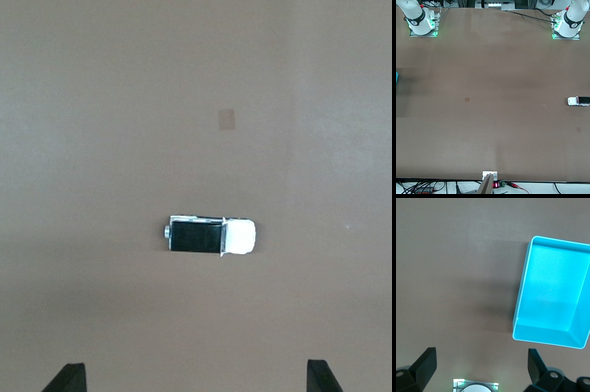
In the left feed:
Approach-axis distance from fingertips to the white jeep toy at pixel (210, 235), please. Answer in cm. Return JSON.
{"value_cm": 36}
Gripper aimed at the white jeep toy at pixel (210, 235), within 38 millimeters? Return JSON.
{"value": true}
